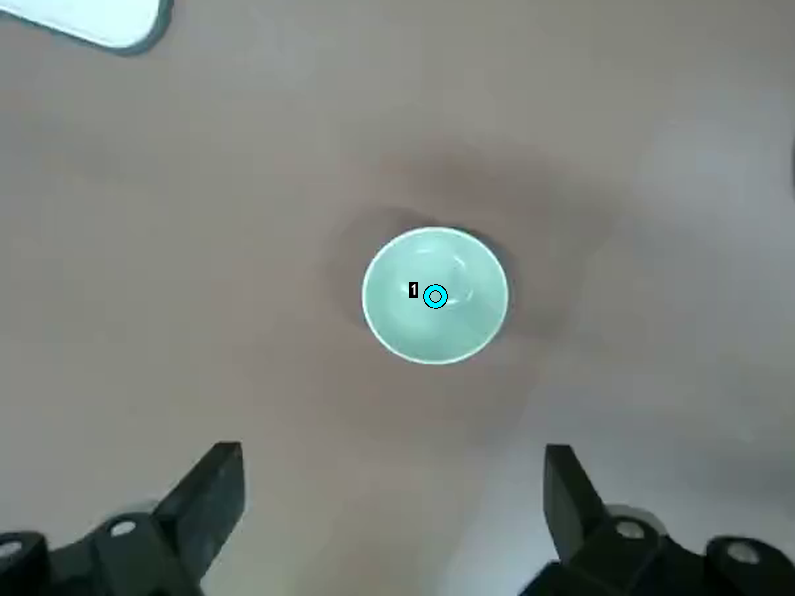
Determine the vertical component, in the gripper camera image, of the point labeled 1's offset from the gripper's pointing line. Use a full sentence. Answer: Aligning the fingers with the point labeled 1, as seen in the wrist camera, takes a vertical move of 0.4 centimeters up.
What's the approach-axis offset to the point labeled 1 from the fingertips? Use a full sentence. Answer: In the pointing direction, the distance still to close between the jaws and the point labeled 1 is 30.5 centimeters.
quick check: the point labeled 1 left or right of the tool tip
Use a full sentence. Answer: Aligning the TCP with the point labeled 1 requires a shift to the right.
